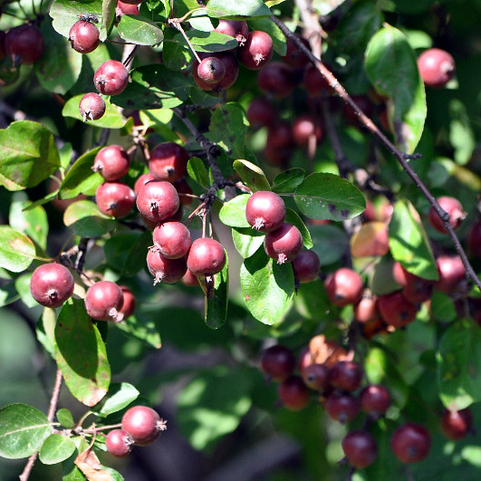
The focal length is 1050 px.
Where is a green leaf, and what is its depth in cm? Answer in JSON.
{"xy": [398, 84], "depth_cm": 38.4}
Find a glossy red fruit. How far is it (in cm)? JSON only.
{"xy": [52, 284], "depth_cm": 33.3}
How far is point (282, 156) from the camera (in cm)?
46.0
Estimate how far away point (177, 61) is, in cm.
33.8
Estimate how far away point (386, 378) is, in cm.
39.6
